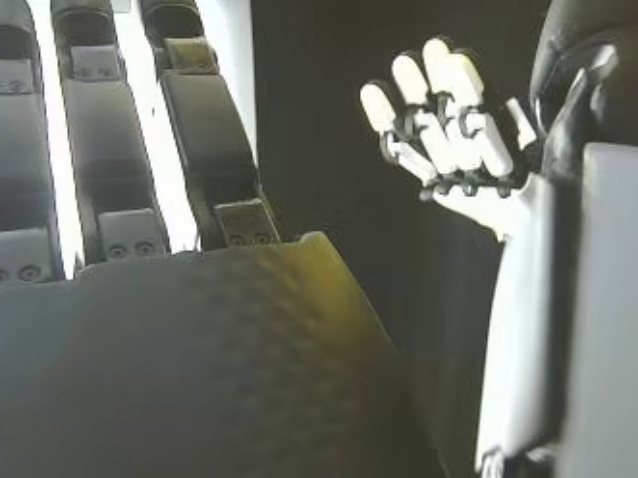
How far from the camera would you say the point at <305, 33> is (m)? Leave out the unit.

0.765

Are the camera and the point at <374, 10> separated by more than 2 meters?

no

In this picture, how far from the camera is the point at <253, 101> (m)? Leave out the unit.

0.688

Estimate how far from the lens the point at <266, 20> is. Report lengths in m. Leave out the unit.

0.708

